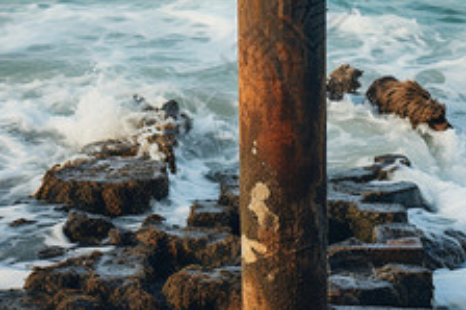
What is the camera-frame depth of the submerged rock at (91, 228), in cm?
501.2
